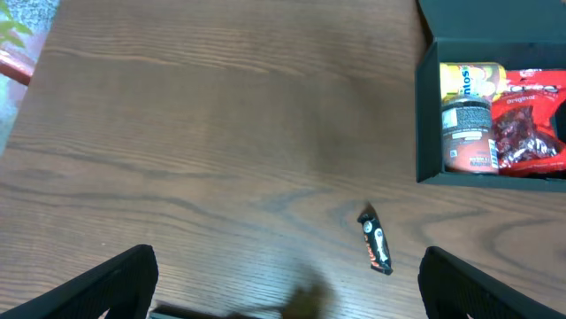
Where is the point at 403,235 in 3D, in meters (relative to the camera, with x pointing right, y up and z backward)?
(0.167, -0.106, -0.402)

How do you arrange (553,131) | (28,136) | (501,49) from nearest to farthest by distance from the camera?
(501,49)
(553,131)
(28,136)

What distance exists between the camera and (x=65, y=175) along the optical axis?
1.576 ft

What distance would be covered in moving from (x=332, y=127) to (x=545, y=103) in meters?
0.29

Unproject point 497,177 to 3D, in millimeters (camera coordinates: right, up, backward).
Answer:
(251, -21, -336)

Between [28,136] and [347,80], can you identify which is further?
[28,136]

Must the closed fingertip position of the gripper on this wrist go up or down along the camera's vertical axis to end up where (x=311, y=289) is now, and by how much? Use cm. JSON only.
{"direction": "down", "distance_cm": 14.7}

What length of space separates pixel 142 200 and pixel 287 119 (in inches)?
10.42

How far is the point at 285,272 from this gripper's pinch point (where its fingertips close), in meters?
0.34

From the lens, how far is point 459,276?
2.89 inches

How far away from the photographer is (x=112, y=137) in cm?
48.6

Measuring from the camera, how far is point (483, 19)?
15.66 inches

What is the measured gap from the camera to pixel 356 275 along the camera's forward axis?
397 millimetres

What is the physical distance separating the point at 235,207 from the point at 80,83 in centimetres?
37.5

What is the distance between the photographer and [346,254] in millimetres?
405

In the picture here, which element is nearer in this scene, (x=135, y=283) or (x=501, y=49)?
(x=135, y=283)

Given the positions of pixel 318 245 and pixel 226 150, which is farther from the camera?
pixel 226 150

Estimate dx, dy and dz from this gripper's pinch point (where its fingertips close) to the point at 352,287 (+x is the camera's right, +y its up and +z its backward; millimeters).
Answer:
(94, -142, -299)

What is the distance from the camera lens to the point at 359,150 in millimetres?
436

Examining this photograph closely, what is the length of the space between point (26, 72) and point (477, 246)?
0.83 metres

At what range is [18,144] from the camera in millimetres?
504

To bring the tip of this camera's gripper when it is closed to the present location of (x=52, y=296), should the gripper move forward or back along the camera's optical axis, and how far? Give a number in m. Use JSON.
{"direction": "back", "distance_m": 0.034}

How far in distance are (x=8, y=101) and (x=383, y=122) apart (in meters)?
0.68

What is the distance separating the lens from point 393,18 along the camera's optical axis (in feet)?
1.57

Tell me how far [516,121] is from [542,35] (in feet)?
0.36

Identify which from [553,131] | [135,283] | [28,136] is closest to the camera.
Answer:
[135,283]

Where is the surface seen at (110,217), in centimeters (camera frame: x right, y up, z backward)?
(-27.9, -9.2, -45.5)
